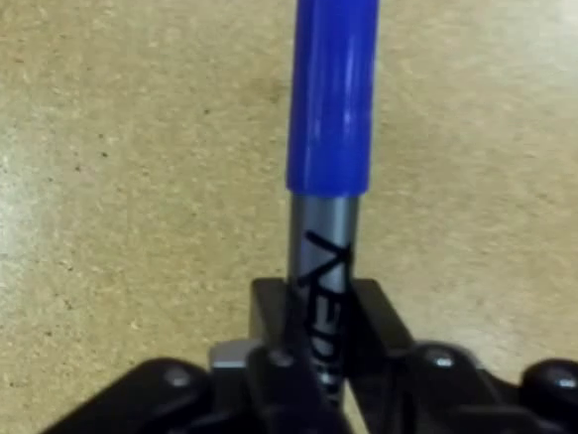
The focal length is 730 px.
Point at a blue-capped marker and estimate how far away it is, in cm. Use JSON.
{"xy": [337, 5], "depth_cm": 15.6}
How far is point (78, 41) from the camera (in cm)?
30.0
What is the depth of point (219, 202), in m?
0.309
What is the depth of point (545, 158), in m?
0.326
